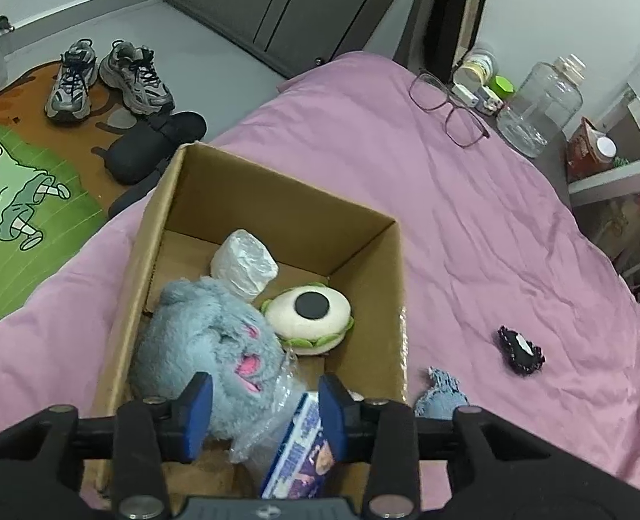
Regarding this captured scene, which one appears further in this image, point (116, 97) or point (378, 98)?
point (116, 97)

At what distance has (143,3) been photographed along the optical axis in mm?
1241

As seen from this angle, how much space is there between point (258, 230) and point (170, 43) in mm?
1192

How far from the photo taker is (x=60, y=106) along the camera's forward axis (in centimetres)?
80.1

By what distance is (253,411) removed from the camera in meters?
0.223

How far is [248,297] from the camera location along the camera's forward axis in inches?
11.37

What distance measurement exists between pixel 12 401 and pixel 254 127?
0.337 metres

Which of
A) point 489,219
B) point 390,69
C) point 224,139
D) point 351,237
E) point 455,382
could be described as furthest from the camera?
point 390,69

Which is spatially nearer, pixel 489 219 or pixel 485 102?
pixel 489 219

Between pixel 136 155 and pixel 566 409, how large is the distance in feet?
2.945

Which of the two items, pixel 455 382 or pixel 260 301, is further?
pixel 455 382

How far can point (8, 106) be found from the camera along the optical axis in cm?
79.7

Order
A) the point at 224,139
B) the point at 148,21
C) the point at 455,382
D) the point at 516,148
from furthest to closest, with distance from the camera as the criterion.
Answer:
the point at 148,21, the point at 516,148, the point at 224,139, the point at 455,382

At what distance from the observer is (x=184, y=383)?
20.4 centimetres

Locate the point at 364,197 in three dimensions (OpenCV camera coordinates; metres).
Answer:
(0.046, -0.064, 0.435)

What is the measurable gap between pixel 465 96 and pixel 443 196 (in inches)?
15.68

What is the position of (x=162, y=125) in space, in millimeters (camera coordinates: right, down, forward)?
(-347, -308, 882)

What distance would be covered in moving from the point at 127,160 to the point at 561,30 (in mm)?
1103

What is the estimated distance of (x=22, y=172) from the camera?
2.422 ft

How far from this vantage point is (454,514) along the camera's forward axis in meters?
0.057

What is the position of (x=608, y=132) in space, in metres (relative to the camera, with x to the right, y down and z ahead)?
(0.758, -0.333, 0.888)

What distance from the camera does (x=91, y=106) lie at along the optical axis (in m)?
0.907

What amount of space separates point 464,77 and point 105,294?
2.601 ft
